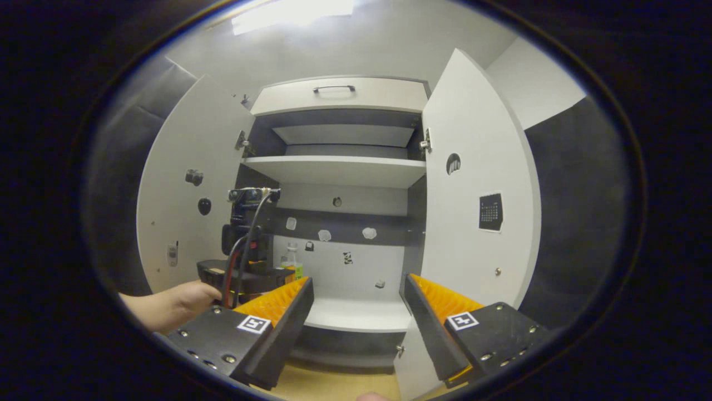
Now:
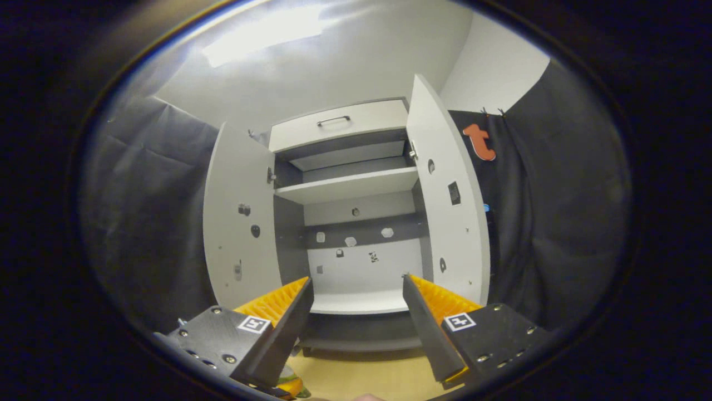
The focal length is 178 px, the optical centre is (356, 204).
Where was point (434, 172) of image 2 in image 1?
[456, 172]
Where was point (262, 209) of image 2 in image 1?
[219, 180]
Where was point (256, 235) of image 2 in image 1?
[204, 211]
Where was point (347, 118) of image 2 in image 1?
[351, 88]
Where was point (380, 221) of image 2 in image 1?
[364, 219]
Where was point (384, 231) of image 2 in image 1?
[365, 231]
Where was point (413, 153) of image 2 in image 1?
[424, 144]
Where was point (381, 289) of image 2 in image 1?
[351, 298]
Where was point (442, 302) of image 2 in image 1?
on the gripper
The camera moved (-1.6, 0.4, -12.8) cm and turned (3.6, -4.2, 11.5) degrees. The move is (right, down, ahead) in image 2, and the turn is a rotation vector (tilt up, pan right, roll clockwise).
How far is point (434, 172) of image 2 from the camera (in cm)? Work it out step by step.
In image 1: (456, 172)
Lens distortion: too large to triangulate
Depth by eye ≈ 36.1 cm
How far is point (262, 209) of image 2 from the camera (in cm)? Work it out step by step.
In image 1: (219, 180)
Lens distortion: too large to triangulate
Depth by eye ≈ 47.1 cm
